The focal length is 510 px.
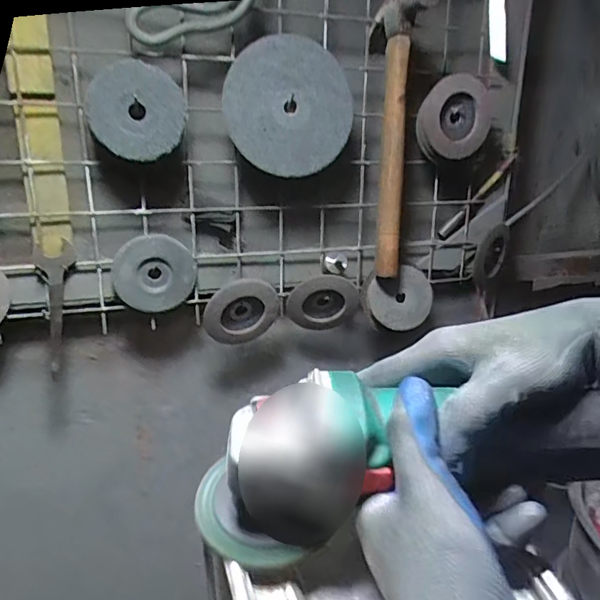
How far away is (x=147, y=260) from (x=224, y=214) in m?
0.10

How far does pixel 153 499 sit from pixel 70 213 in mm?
403

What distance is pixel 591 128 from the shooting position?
34.31 inches

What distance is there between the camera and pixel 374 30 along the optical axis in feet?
1.93

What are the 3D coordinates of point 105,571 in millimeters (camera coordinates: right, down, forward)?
(-276, 385, 720)

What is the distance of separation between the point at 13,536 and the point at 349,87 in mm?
709

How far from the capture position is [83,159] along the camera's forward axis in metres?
0.55

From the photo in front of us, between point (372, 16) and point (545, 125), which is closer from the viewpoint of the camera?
point (372, 16)

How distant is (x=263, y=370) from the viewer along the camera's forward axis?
0.73 meters

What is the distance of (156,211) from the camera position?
1.888ft

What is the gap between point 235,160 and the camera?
22.60 inches

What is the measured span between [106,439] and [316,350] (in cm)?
30.7

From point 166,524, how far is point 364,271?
1.479 ft

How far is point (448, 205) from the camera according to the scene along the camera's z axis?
68.0 cm

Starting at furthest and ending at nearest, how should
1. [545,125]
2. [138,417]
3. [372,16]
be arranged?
[545,125] → [138,417] → [372,16]

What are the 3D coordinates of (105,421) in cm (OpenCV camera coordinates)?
(-25.5, 15.9, 66.7)

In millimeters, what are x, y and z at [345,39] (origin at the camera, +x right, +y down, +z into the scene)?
(53, -303, 592)

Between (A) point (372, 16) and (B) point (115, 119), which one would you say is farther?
(A) point (372, 16)

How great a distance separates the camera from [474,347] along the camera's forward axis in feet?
1.07

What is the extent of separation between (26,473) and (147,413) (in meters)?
0.16

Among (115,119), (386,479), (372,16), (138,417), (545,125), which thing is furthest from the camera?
(545,125)

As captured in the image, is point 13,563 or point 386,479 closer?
point 386,479

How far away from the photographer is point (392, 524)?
0.871 ft
